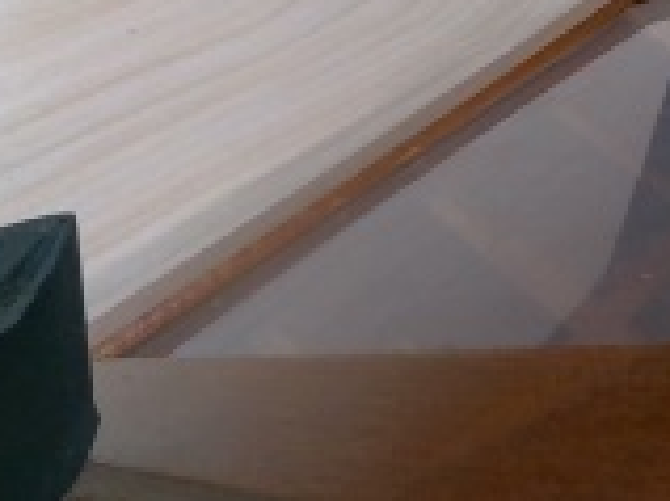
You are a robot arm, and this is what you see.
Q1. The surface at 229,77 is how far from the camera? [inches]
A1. It's roughly 12.7 in from the lens.

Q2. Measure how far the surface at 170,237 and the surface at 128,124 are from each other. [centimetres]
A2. I get 4.8 cm.

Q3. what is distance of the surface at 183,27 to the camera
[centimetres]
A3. Looks like 33.4 cm.

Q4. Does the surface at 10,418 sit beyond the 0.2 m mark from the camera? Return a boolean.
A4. false

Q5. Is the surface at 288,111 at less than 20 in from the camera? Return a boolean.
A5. true

